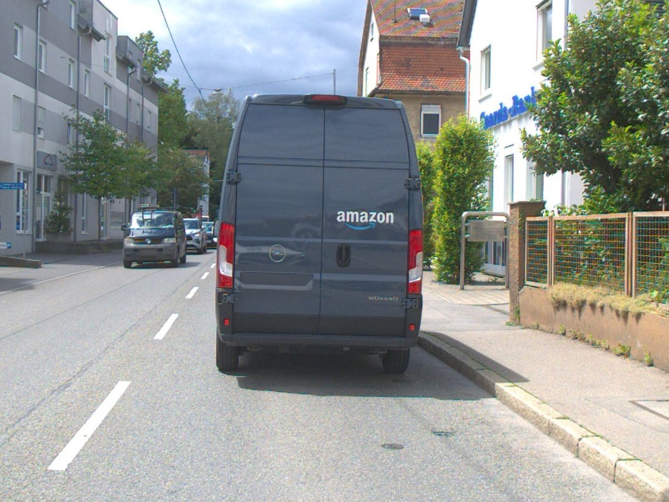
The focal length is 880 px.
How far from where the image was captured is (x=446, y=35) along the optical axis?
4726 cm

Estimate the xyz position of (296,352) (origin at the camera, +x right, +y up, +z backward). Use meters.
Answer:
(-0.40, -0.99, -9.14)

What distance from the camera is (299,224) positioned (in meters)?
8.22

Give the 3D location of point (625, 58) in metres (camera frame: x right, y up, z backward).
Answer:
(3.63, 2.30, -11.20)

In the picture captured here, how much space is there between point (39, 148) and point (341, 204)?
33981 mm

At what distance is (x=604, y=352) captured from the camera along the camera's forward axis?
9.83 metres

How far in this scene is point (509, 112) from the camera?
949 inches

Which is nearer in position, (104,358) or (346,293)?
(346,293)

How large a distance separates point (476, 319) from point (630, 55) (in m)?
4.85

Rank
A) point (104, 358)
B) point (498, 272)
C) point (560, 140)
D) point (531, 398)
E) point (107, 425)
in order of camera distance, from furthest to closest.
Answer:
point (498, 272) > point (560, 140) > point (104, 358) > point (531, 398) > point (107, 425)

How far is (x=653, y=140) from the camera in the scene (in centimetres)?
1019

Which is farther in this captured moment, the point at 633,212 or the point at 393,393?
the point at 633,212

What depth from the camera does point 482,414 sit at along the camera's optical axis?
7458 millimetres

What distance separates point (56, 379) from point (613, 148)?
259 inches

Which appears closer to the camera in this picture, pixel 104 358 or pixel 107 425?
pixel 107 425

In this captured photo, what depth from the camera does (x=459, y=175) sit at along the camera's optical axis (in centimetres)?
2141

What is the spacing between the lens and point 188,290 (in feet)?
64.5

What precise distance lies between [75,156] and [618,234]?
36153mm

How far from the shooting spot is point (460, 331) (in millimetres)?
12454

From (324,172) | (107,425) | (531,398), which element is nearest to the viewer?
(107,425)

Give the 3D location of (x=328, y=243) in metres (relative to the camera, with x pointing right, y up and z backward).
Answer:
(-0.06, 0.06, -8.27)

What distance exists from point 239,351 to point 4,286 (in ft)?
44.5

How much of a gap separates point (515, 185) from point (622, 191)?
12034 millimetres
